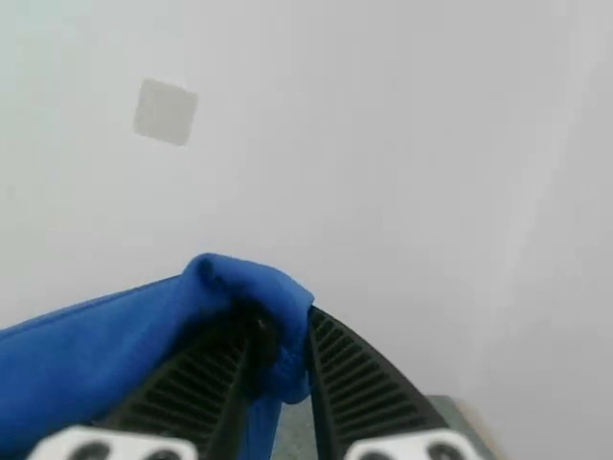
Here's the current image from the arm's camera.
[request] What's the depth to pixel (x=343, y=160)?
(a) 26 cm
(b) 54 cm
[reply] b
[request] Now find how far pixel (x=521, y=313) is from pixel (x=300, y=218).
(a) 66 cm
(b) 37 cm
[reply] b
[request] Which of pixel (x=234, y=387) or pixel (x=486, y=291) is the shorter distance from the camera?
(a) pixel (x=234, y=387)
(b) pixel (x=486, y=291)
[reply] a
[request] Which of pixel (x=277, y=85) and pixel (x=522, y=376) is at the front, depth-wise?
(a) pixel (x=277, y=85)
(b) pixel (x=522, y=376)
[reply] a
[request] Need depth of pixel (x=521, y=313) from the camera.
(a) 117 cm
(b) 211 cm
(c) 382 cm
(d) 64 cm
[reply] d
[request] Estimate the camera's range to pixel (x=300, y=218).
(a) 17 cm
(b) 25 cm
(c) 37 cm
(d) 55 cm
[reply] d
